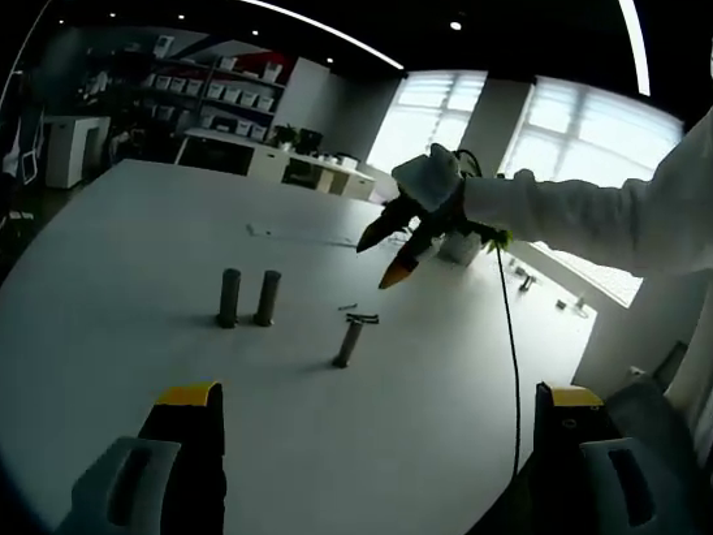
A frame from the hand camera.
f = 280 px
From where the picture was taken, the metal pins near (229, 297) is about 0.9 feet away.
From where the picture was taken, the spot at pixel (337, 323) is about 1.2 feet away.
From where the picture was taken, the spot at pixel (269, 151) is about 8.8 feet away.
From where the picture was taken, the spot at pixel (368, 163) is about 14.4 feet away.
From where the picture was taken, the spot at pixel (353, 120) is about 16.0 feet away.
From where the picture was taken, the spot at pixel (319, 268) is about 1.6 feet away.
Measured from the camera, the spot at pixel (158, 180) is 2.0 feet away.
